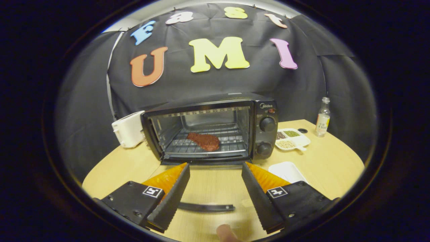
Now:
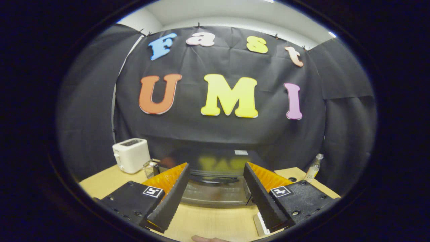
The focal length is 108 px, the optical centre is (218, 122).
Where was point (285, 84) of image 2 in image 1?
[271, 39]
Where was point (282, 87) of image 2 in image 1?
[269, 41]
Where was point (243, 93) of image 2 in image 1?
[230, 48]
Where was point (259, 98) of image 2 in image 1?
[248, 52]
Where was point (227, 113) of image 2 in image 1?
[218, 67]
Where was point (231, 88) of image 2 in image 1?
[217, 46]
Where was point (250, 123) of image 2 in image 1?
[243, 73]
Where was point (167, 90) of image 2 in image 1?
[155, 62]
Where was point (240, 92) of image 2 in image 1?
[227, 48]
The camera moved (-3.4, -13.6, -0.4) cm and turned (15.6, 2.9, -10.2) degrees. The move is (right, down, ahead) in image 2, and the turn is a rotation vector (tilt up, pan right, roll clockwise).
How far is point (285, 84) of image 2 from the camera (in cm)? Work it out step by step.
In image 1: (271, 39)
Lens distortion: too large to triangulate
Depth ≈ 62.2 cm
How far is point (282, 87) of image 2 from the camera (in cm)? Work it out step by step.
In image 1: (269, 41)
Lens distortion: too large to triangulate
Depth ≈ 63.2 cm
